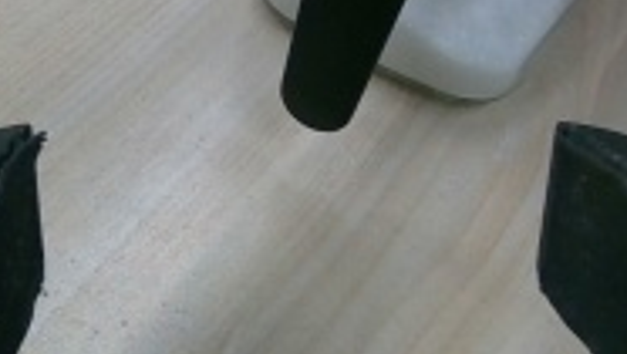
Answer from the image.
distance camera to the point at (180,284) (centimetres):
14.6
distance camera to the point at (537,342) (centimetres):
15.5
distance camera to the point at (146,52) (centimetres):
17.4
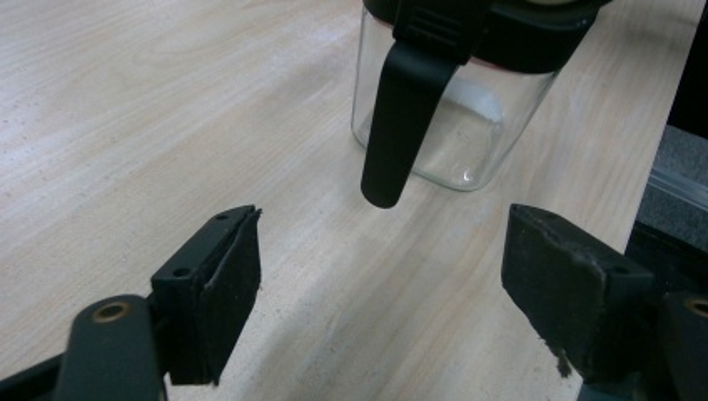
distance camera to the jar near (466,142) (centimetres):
14.7
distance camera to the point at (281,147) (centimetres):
17.6
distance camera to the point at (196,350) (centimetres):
6.7
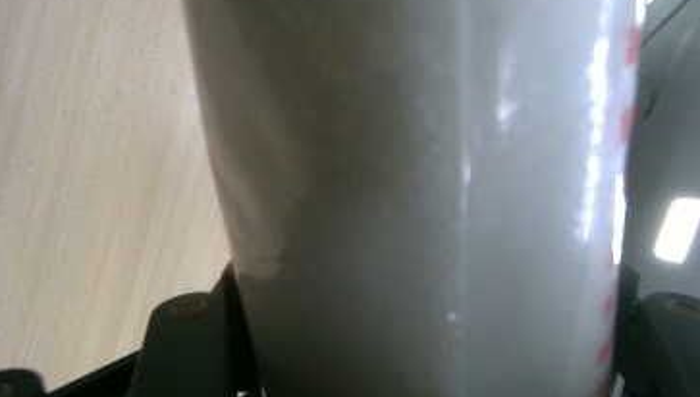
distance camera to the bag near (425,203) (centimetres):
5.4
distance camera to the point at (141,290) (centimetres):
24.2
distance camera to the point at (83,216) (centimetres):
19.3
